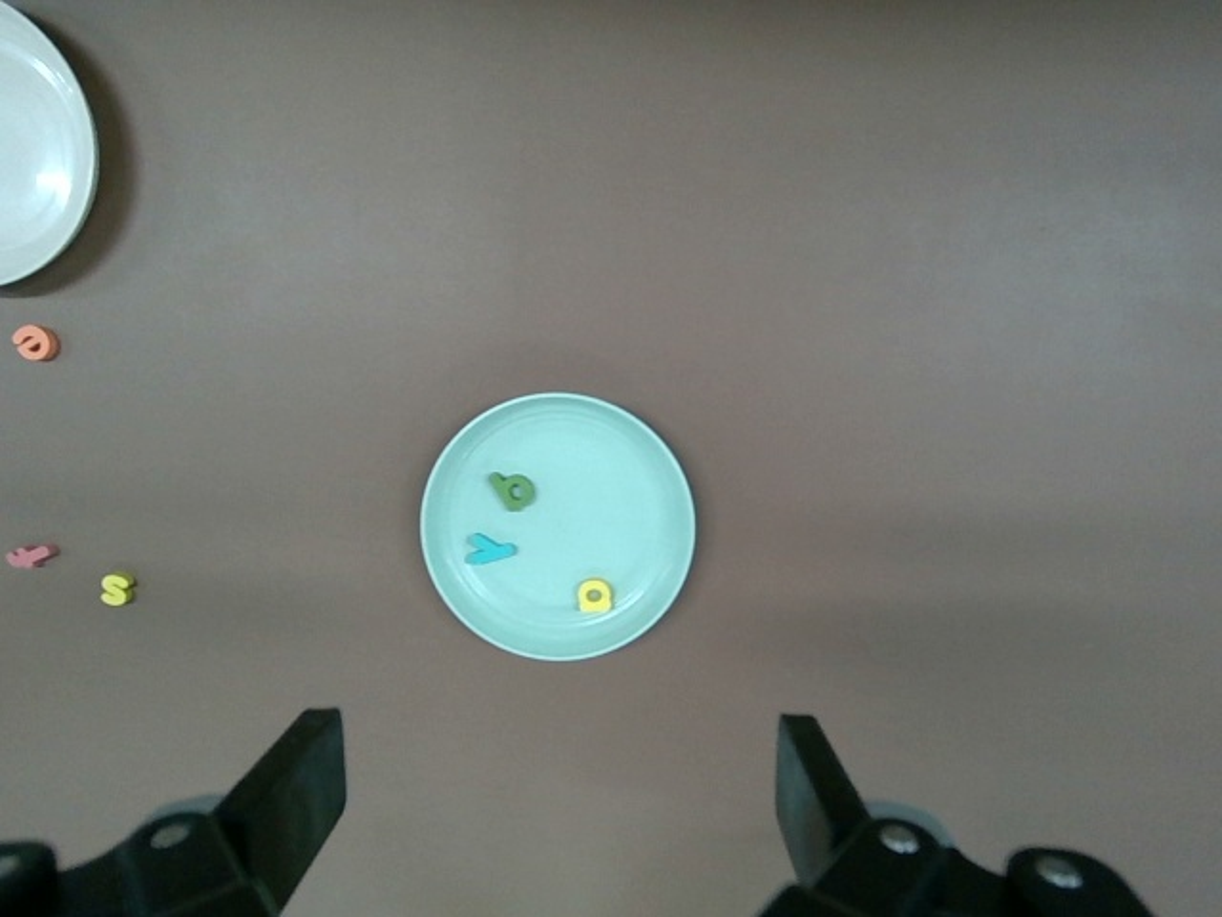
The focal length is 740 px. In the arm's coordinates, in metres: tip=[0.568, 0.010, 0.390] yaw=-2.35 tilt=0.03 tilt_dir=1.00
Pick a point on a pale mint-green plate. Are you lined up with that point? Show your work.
Pale mint-green plate: pixel (608, 516)
Spot straight below the gripper: (611, 478)
Gap right in the image ≈ -0.002 m
Gap up in the image ≈ -0.029 m
Image right, in the arm's axes = (cos(yaw), sin(yaw)) = (cos(-2.35), sin(-2.35)) = (-0.703, -0.711)
Image up, in the arm's axes = (-sin(yaw), cos(yaw)) = (0.711, -0.703)
Move = gap right × image right + gap up × image up = -0.002 × (-0.703, -0.711) + (-0.029) × (0.711, -0.703) = (-0.019, 0.022) m
Goal = tip + move = (0.568, 0.010) + (-0.019, 0.022) = (0.549, 0.032) m
Length of the move = √((-0.019)² + 0.022²) = 0.029 m
Lined up (within 0.02 m)? 0.029 ≥ 0.02, so no
